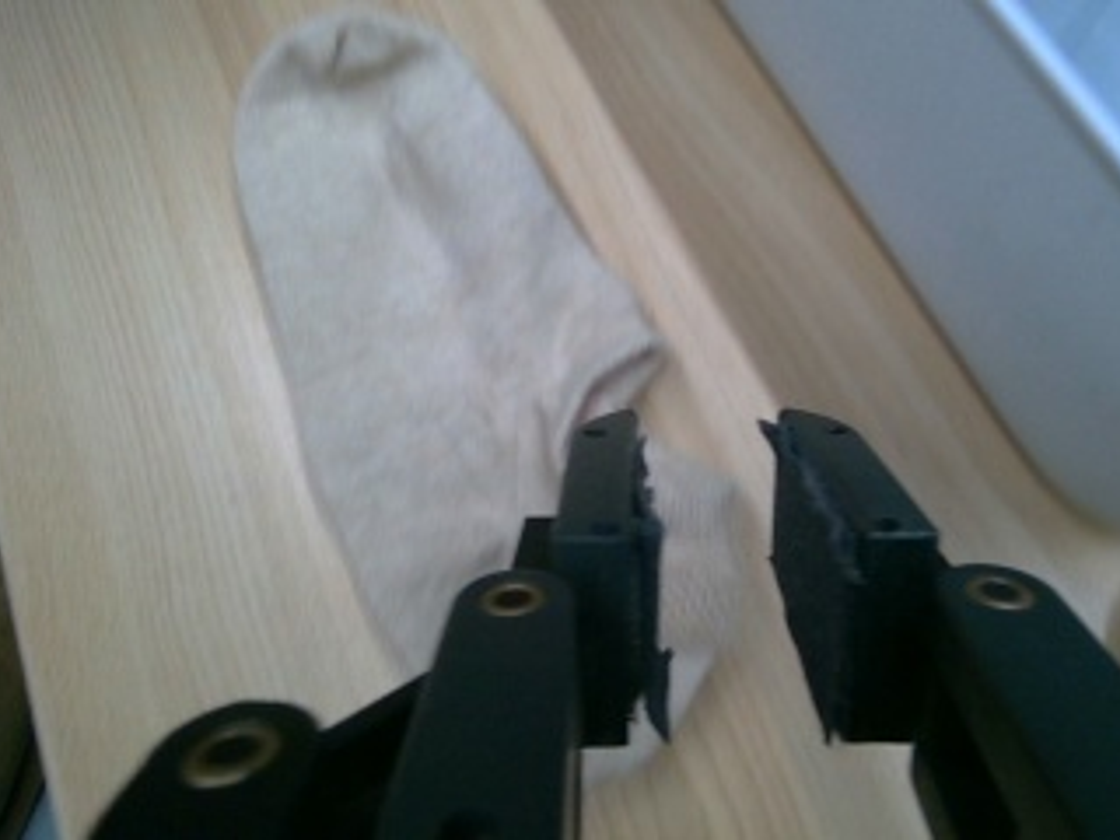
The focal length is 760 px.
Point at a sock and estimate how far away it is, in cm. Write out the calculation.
Pixel: (467, 337)
Edge pixels: (289, 386), (576, 233)
Size in the image = √((576 − 289)² + (386 − 233)²) = 325 px
True size ≈ 8.1 cm
Depth = focal length × true size / size in the image = 760 × 8.1 / 325 = 18.9 cm
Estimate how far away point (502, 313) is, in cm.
19.0
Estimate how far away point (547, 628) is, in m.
0.066
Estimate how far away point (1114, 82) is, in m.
0.193
